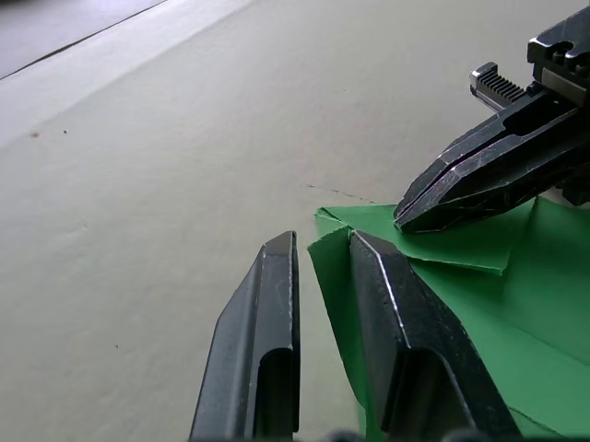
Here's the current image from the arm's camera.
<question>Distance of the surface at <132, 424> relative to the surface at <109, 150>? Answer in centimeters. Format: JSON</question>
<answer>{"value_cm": 12.4}</answer>
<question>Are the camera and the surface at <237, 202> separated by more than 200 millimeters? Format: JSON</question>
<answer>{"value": false}</answer>
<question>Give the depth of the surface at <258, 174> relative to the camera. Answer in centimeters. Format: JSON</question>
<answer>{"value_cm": 16.7}</answer>
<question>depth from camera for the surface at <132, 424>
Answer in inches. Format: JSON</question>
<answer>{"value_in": 4.2}</answer>
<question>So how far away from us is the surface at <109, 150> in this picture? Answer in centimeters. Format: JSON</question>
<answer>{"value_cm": 17.5}</answer>
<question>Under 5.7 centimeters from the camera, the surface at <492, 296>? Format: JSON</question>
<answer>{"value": false}</answer>
